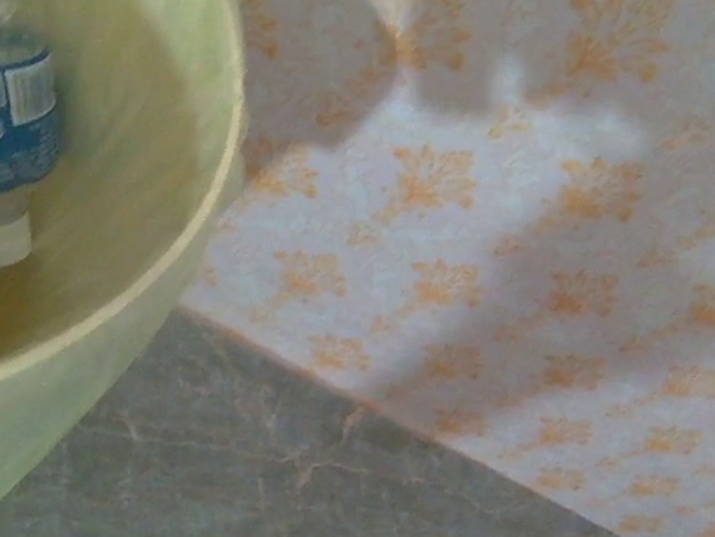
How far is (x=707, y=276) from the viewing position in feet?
1.426

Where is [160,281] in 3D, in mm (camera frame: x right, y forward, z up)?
(-46, 160, -3)

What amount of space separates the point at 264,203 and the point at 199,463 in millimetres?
186

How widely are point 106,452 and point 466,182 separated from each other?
282 millimetres

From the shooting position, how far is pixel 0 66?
243 mm

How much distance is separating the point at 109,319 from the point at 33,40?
163 mm

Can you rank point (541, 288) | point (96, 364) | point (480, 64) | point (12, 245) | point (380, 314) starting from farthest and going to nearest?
point (380, 314) → point (541, 288) → point (480, 64) → point (12, 245) → point (96, 364)

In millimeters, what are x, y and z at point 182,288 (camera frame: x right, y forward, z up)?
(-44, 175, -5)

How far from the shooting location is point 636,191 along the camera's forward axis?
15.47 inches

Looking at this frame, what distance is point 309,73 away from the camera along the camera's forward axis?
1.201ft

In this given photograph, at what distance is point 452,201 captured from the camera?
1.372 feet

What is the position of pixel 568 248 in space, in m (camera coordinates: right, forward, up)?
(0.135, 0.434, 0.012)

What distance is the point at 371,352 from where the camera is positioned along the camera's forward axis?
544 millimetres

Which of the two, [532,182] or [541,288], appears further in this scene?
[541,288]

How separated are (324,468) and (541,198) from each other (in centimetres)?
27.3

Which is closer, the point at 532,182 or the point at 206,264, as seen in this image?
the point at 532,182

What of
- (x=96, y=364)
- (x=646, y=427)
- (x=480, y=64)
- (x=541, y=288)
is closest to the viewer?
(x=96, y=364)

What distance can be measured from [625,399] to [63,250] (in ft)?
1.469

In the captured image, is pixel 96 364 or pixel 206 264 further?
pixel 206 264

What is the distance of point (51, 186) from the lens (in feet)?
0.969

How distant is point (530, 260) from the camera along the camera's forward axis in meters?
0.447

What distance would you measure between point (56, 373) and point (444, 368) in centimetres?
43.6

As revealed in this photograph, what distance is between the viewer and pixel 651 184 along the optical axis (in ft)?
1.275
